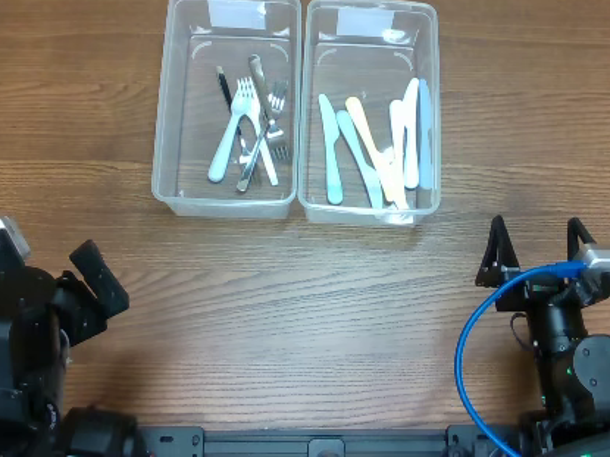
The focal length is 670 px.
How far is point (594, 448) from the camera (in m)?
0.643
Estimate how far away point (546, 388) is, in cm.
68.3
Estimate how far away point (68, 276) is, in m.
0.555
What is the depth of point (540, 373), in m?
0.694
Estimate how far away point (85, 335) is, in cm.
58.1
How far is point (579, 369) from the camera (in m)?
0.603
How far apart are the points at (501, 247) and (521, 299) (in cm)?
5.7
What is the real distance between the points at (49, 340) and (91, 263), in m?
0.125
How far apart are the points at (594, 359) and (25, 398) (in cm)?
47.2
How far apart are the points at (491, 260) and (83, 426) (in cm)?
46.7
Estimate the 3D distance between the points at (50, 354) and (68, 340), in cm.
8.5
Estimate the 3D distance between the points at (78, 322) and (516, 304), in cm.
44.4
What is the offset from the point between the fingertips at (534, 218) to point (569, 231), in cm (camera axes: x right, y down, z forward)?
4.5, 1.6, 1.3
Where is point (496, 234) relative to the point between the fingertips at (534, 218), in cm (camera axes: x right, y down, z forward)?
-4.7, 1.8, -1.5
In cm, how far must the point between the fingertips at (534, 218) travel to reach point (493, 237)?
5.7
